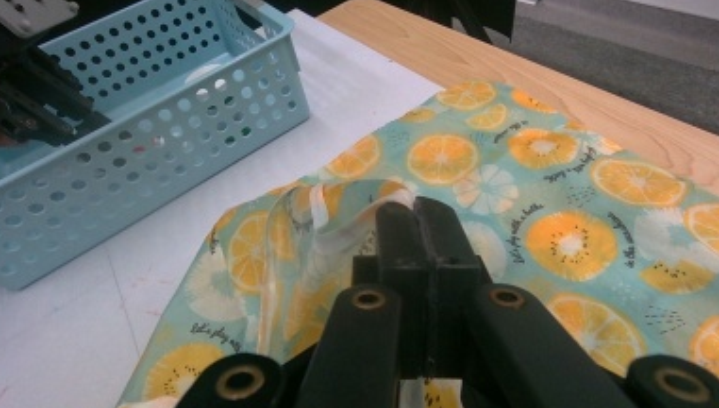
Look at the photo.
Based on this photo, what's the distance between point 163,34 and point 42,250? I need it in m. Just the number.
0.257
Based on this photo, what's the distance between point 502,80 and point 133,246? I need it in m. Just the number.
0.344
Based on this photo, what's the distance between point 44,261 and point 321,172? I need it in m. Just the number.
0.213
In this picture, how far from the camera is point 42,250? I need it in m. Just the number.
0.299
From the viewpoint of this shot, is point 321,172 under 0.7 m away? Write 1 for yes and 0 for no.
1
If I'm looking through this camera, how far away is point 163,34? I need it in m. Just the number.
0.442
